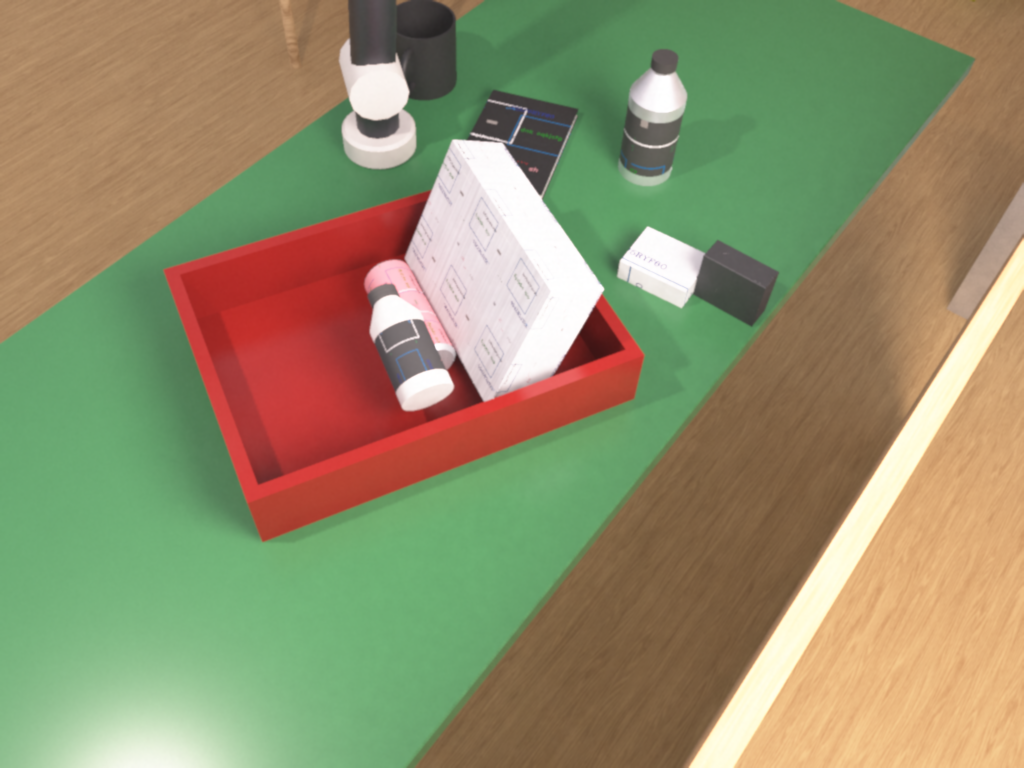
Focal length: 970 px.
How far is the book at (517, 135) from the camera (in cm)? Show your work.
Real size ≈ 12.1 cm
Opposite edges: (478, 119), (561, 154)
Size in pixels = √((561 - 478)² + (154 - 119)²) = 90 px
Distance = focal length × real size / size in pixels = 970 × 12.1 / 90 = 130.4 cm
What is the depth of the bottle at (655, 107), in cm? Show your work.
Real size ≈ 16.8 cm
Opposite edges: (643, 185), (665, 49)
Size in pixels = √((665 - 643)² + (185 - 49)²) = 138 px
Distance = focal length × real size / size in pixels = 970 × 16.8 / 138 = 118.1 cm
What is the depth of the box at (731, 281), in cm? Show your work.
Real size ≈ 8.1 cm
Opposite edges: (701, 265), (767, 300)
Size in pixels = √((767 - 701)² + (300 - 265)²) = 75 px
Distance = focal length × real size / size in pixels = 970 × 8.1 / 75 = 104.8 cm
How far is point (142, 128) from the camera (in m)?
2.460
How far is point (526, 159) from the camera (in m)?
1.211
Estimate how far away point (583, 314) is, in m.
0.920
